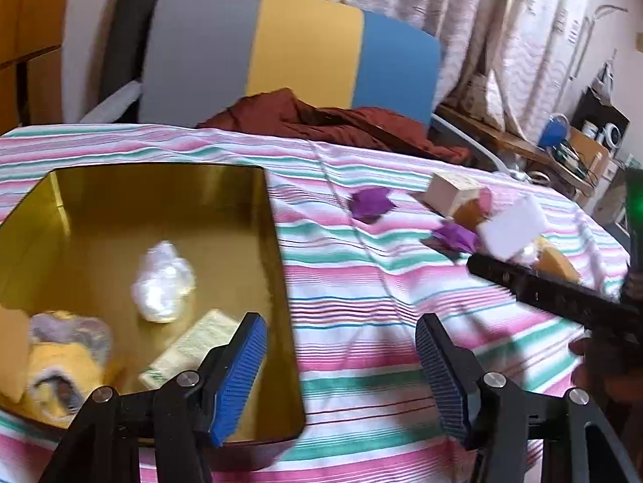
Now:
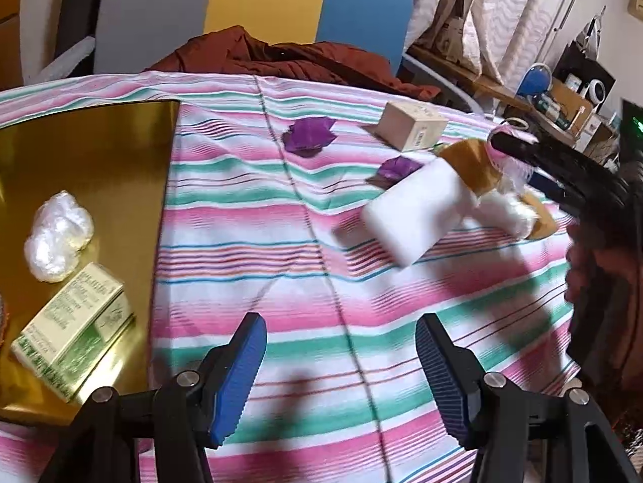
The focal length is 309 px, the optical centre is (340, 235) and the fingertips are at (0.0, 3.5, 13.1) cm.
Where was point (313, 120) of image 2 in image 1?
[375, 190]
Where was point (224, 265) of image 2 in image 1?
[321, 315]
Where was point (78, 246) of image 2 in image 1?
[183, 292]
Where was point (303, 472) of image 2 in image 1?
[393, 475]
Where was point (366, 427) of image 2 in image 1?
[438, 440]
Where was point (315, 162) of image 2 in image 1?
[377, 228]
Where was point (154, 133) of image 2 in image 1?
[236, 194]
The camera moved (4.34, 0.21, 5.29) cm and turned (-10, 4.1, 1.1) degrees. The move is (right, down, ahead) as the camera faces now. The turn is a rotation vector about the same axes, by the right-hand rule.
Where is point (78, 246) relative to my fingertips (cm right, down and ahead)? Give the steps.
In image 1: (183, 292)
Lens distortion: too large to triangulate
Estimated depth ≈ 15.0 cm
Right of the camera ≈ -17.3 cm
Down from the camera ≈ 0.7 cm
From the fingertips = (right, down, depth) - fingertips = (-17.3, 0.7, 15.0) - (0.0, 3.5, 13.1) = (-17.3, -2.8, 1.9) cm
If I closed now, would that point be between the fingertips? no
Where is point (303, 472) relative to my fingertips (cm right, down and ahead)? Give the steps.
In image 1: (393, 475)
Lens distortion: too large to triangulate
Estimated depth ≈ 12.1 cm
Right of the camera ≈ -1.8 cm
Down from the camera ≈ 11.9 cm
From the fingertips = (right, down, depth) - fingertips = (-1.8, 11.9, 12.1) - (0.0, 3.5, 13.1) = (-1.8, 8.4, -1.0) cm
If I closed now, would that point be between the fingertips? no
